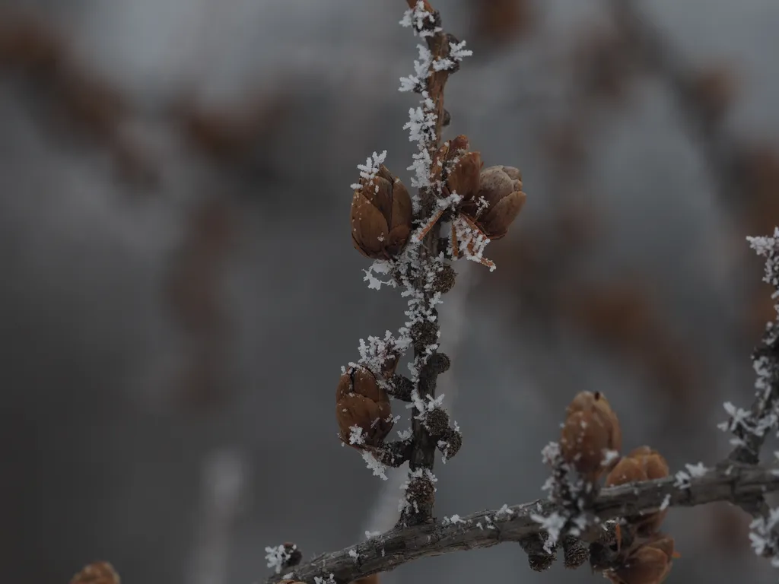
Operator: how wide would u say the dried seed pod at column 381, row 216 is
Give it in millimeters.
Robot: 10 mm.
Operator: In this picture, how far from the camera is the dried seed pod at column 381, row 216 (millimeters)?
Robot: 157 mm.
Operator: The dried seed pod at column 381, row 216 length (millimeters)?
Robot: 15 mm.
